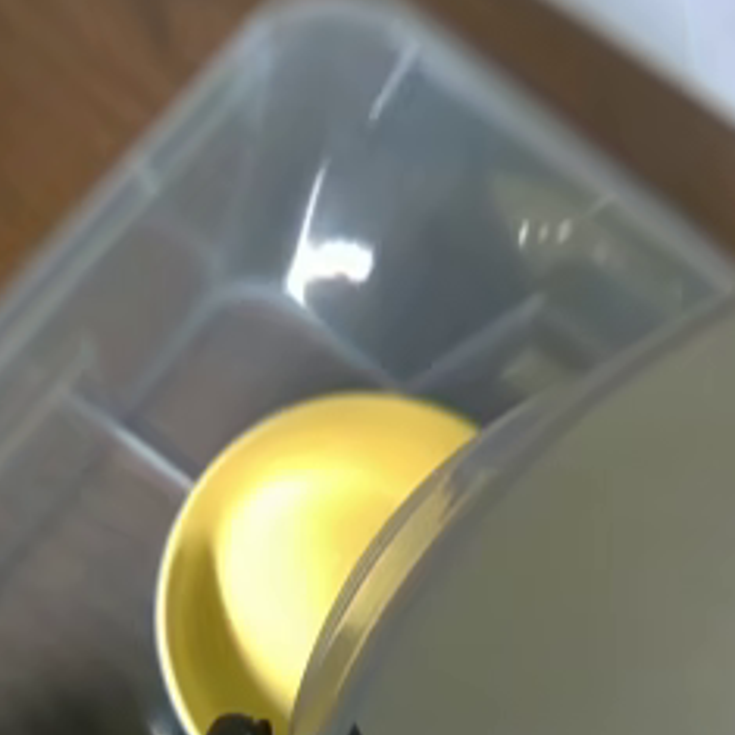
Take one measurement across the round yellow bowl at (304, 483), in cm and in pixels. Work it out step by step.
Physical span ≈ 9.8 cm
Opposite edges: (177, 712), (373, 395)
Span in the image = √((373 − 177)² + (712 − 395)²) = 373 px
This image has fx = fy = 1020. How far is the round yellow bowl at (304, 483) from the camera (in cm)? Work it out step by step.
Depth = focal length × physical span / span in the image = 1020 × 9.8 / 373 = 26.8 cm
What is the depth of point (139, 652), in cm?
31.9
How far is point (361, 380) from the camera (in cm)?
35.7
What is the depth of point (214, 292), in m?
0.353
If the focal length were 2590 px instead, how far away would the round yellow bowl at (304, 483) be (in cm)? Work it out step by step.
Depth = focal length × physical span / span in the image = 2590 × 9.8 / 373 = 68.0 cm
